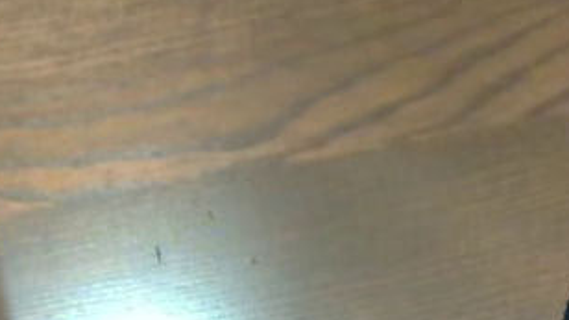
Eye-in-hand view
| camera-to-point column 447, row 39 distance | 14 inches. |
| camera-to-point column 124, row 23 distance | 14 inches. |
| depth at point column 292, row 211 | 14 inches. |
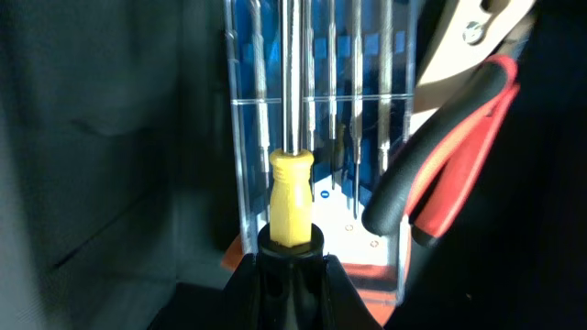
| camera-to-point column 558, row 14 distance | 5 inches. |
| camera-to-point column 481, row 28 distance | 4 inches. |
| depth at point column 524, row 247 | 6 inches. |
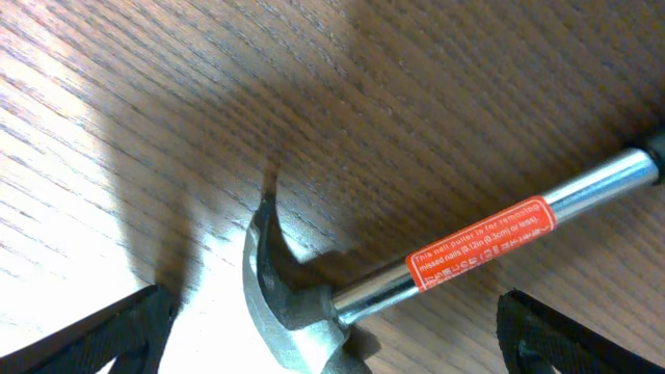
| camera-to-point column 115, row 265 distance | 4 inches. |
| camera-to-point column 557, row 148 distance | 3 inches. |
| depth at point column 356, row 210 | 4 inches. |
